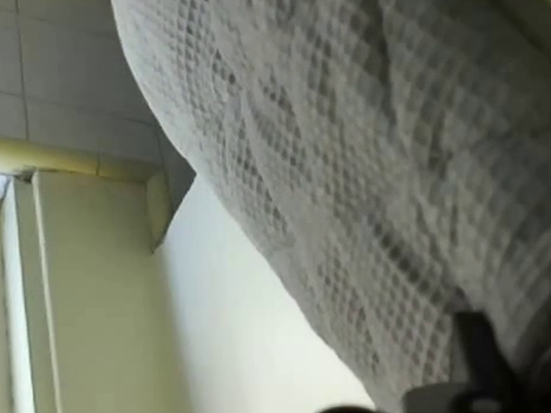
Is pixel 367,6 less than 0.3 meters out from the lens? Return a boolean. True
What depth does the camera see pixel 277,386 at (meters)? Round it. About 0.47 meters.
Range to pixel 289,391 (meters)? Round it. About 0.46 meters.
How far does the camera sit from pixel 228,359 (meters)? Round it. About 0.53 meters.
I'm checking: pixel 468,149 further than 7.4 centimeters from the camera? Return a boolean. True
